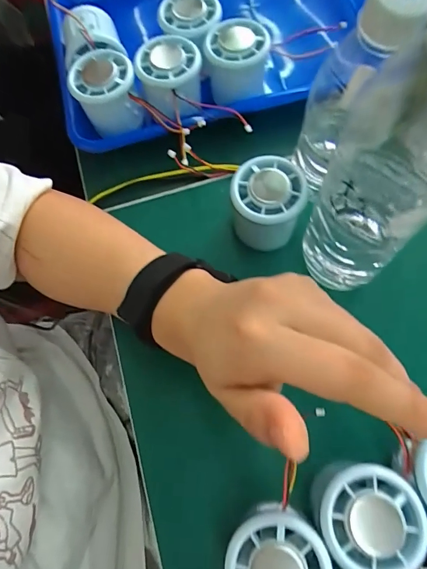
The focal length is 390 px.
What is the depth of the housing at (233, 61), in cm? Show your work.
Edge pixels: (235, 18), (235, 102)
True span ≈ 7.7 cm
Apparent span = 102 − 18 = 84 px
Distance = focal length × true span / apparent span = 390 × 7.7 / 84 = 35.8 cm
